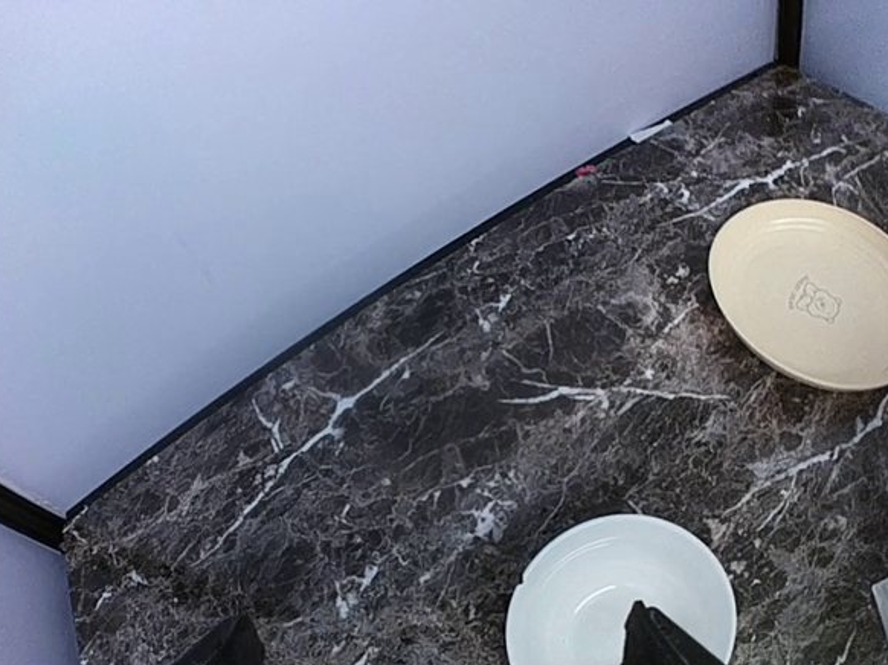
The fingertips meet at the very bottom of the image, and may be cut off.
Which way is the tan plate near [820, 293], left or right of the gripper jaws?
right
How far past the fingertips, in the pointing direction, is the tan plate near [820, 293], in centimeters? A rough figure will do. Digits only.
28
